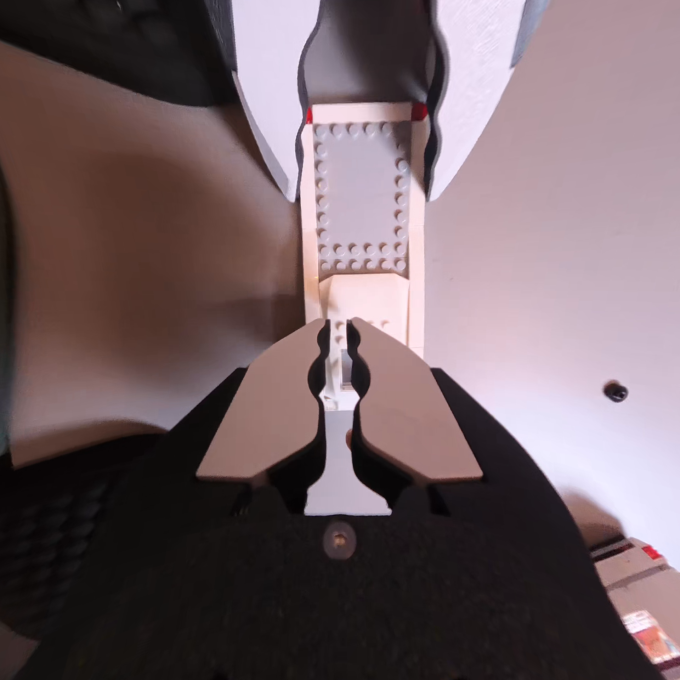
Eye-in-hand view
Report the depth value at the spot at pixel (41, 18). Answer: Estimated at 12.1 centimetres.
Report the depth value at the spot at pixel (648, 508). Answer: Estimated at 19.5 centimetres.
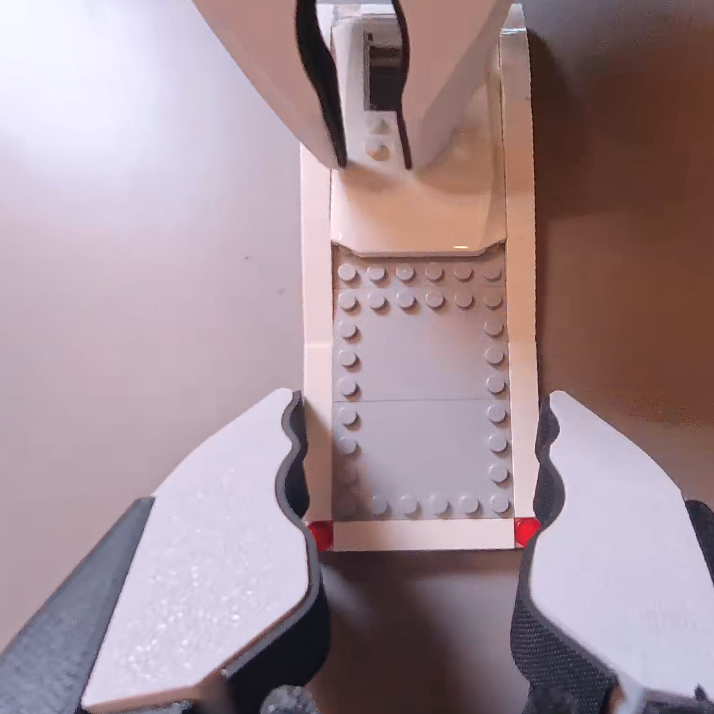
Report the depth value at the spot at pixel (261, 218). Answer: Estimated at 16.4 centimetres.
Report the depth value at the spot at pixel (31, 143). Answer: Estimated at 17.7 centimetres.
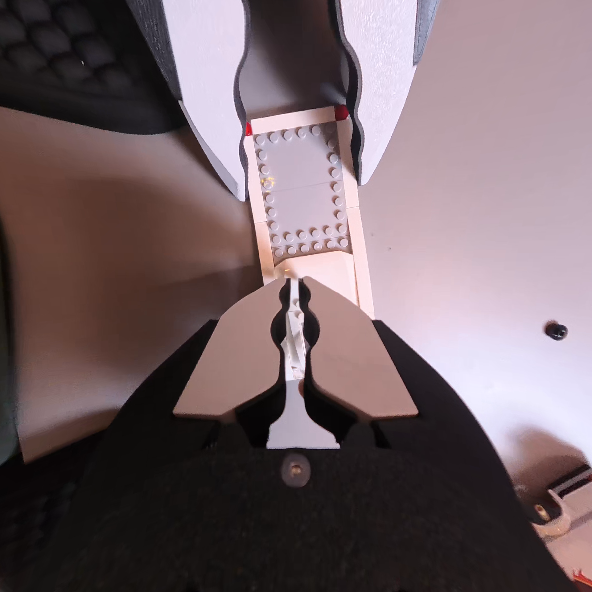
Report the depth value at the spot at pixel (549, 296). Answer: Estimated at 16.4 centimetres.
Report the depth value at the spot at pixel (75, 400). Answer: Estimated at 17.5 centimetres.
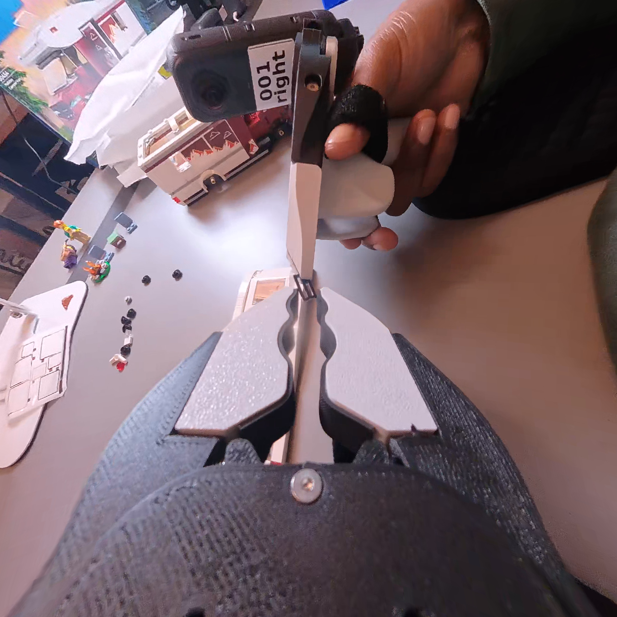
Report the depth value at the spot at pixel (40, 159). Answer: Estimated at 144.5 centimetres.
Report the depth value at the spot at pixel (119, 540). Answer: Estimated at 4.3 centimetres.
